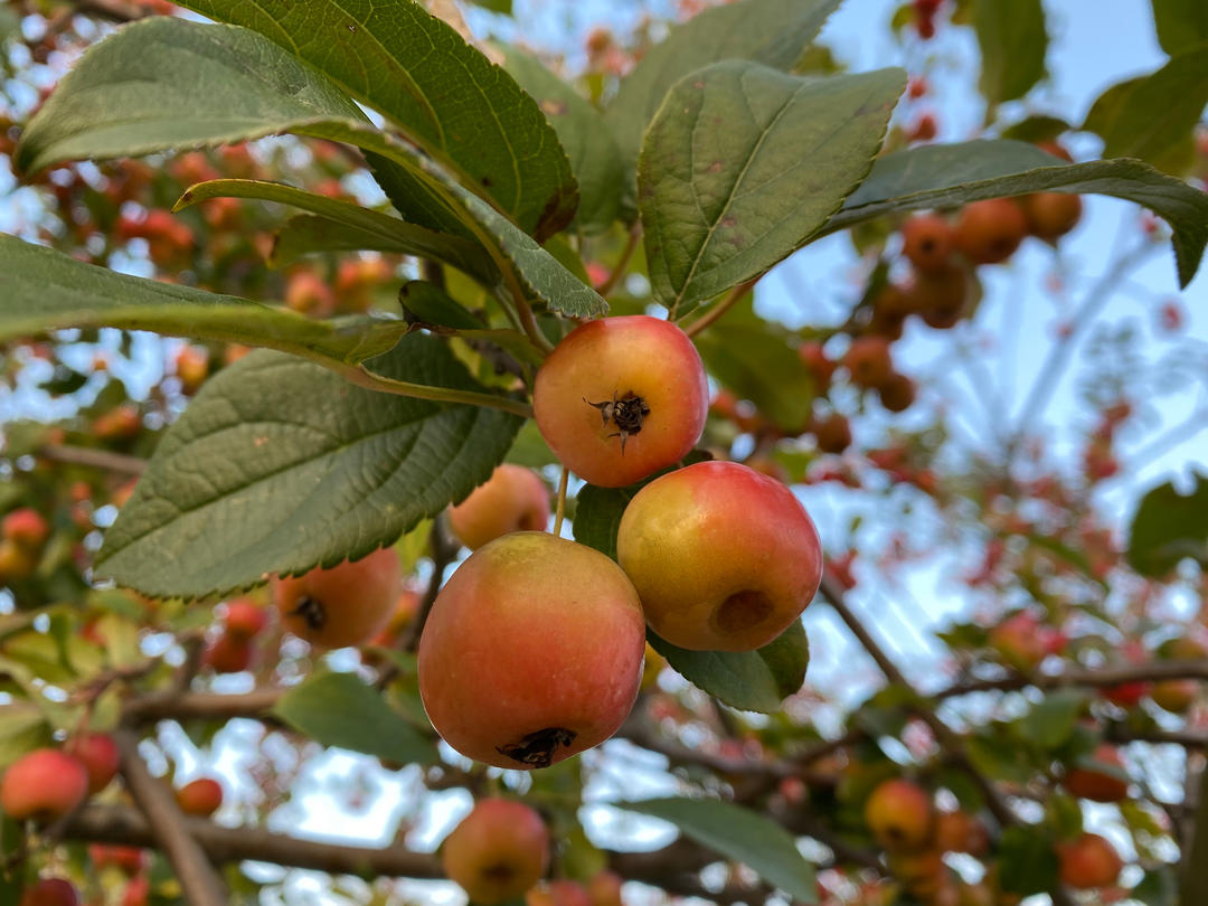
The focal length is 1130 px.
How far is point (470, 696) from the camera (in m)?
0.115
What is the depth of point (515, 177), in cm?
13.8
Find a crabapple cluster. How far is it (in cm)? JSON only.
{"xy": [583, 605], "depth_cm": 11.6}
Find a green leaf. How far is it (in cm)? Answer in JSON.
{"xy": [298, 471], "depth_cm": 14.9}
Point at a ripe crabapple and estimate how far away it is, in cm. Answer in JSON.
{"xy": [530, 652], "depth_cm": 11.4}
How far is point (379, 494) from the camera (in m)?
0.143
